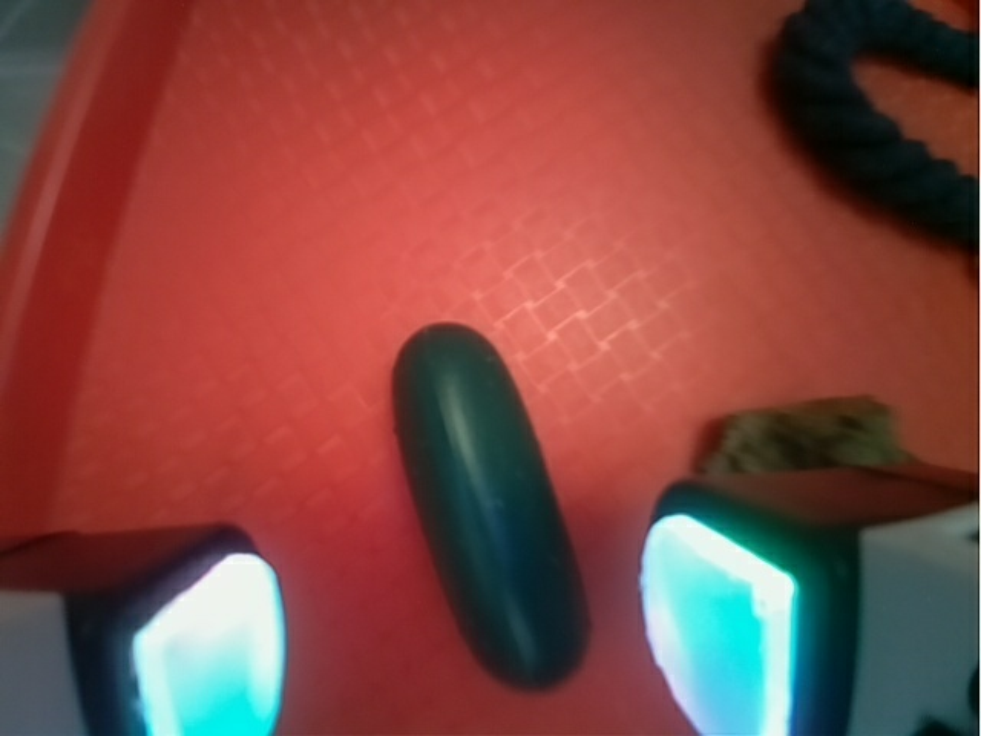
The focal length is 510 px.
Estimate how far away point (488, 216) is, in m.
0.112
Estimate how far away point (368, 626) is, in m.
0.101
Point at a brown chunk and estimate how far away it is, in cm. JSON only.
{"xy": [797, 434], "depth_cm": 9.0}
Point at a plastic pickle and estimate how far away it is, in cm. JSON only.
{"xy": [488, 503], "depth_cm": 8.5}
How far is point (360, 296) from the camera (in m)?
0.110
